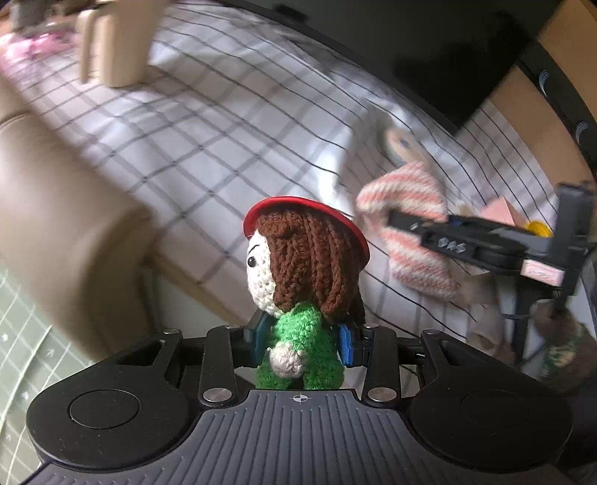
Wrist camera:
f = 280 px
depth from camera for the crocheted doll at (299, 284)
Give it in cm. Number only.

10.6

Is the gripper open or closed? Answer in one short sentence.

It is closed around the doll.

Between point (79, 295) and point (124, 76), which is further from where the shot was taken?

point (124, 76)

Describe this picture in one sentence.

A gripper holds a crocheted doll with brown hair, a red hat and green clothes above a table covered with a cloth, with a mug, a striped knitted item and a second robot arm nearby.

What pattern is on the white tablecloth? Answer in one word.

Checkered

